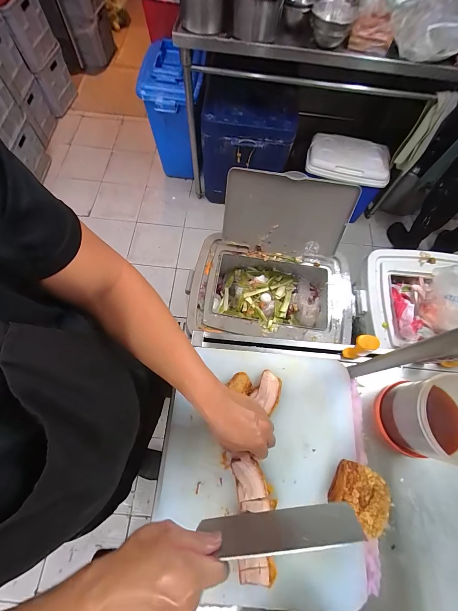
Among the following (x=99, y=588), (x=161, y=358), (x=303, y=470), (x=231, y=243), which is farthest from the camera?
(x=231, y=243)

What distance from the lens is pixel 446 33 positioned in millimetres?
941

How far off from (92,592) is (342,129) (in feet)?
7.570

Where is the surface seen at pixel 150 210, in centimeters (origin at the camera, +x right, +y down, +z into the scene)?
(-50.4, -60.8, 173.3)

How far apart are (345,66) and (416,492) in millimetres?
1456

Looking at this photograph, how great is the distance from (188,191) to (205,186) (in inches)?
7.78

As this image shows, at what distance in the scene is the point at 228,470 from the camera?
481 millimetres

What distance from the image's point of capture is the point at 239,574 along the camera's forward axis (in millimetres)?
413

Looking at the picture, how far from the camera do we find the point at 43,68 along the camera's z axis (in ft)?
6.011

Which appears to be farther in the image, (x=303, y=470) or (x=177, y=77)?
(x=177, y=77)

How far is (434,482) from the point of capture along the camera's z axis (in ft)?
1.694

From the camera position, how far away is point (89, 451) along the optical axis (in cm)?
26.2

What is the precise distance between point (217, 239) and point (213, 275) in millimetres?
125

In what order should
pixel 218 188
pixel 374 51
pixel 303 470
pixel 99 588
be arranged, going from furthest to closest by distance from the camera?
pixel 218 188 > pixel 374 51 > pixel 303 470 > pixel 99 588

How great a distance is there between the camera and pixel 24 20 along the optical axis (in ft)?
5.587

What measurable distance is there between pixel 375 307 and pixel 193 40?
1243 millimetres

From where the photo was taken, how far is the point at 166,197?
177.5 centimetres

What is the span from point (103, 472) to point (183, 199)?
172.8 centimetres

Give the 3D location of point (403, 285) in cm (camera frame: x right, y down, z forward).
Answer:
(55.7, -6.3, 86.8)

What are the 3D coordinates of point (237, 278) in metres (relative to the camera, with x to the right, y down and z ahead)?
(0.032, -0.098, 0.994)

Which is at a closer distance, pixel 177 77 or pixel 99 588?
pixel 99 588

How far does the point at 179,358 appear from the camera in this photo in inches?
15.83
